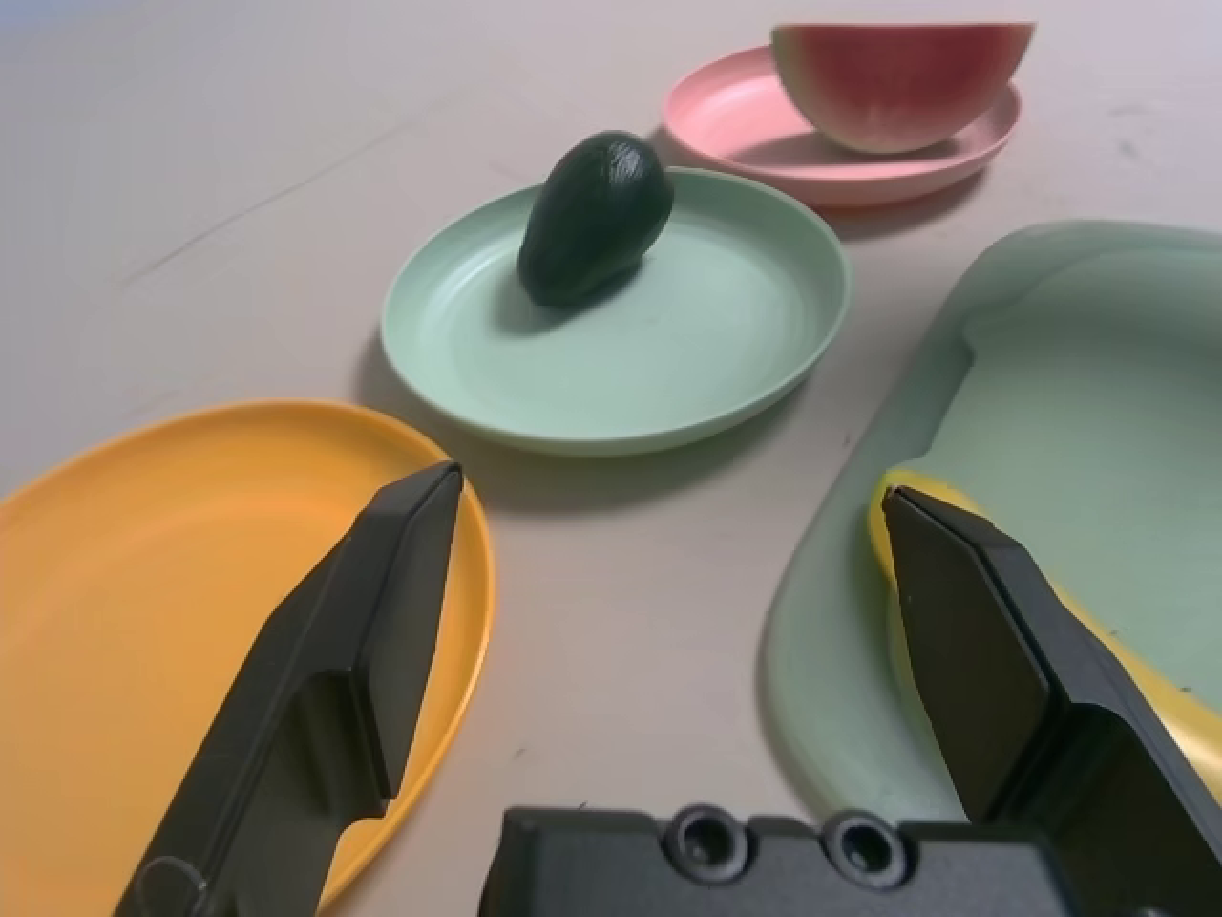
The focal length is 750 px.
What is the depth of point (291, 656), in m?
0.08
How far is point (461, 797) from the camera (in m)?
0.21
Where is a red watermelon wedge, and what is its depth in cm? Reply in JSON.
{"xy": [898, 81], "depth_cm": 38.4}
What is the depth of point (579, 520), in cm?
26.6
